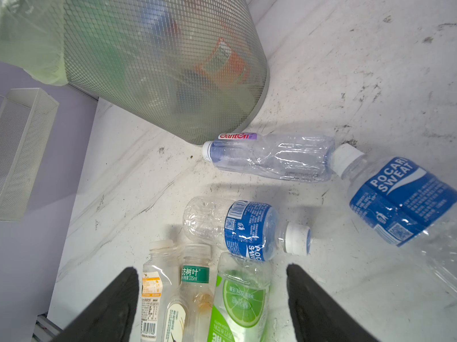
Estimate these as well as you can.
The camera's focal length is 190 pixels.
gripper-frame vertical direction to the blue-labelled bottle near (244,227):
down
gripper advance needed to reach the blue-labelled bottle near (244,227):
4.1 in
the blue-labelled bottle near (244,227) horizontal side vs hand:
right
